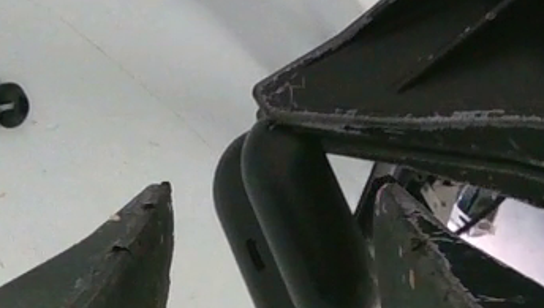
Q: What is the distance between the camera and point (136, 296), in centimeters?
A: 11.4 cm
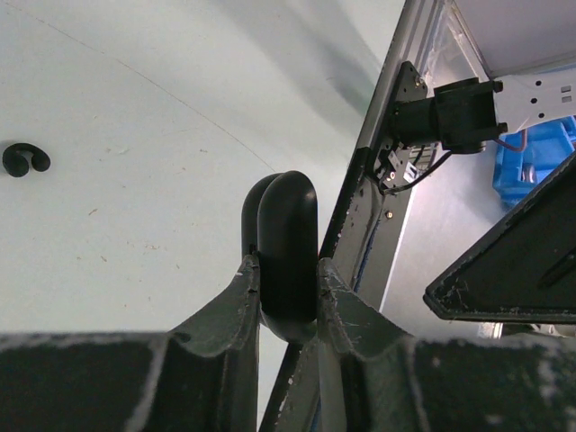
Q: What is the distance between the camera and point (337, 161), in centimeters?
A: 48.5 cm
